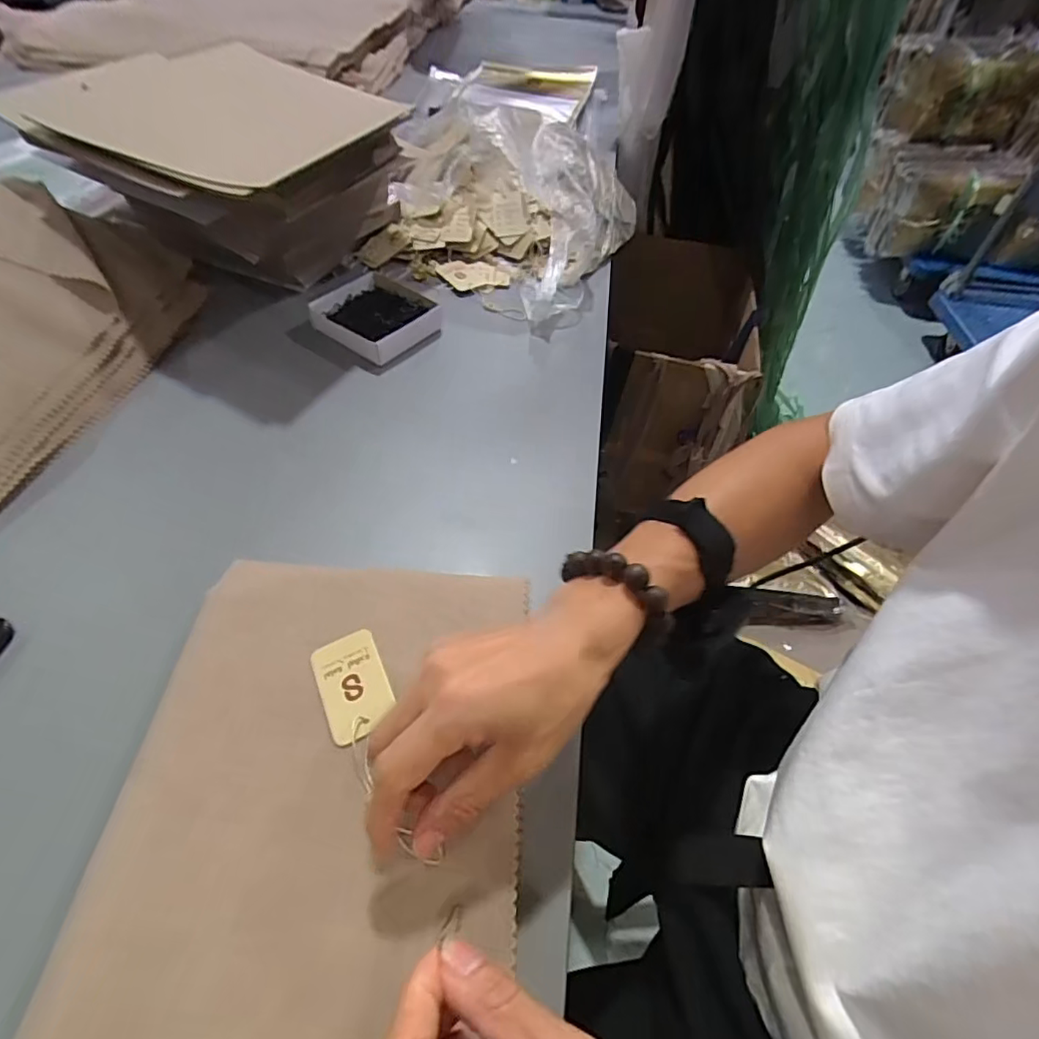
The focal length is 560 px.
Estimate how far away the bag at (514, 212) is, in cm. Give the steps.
Edges: (365, 242), (627, 240)
True size ≈ 32.0 cm
Apparent size = sqrt((627 - 365)^2 + (242 - 240)^2) = 262 px
Distance from the camera = focal length * true size / apparent size = 560 * 32.0 / 262 = 68.4 cm
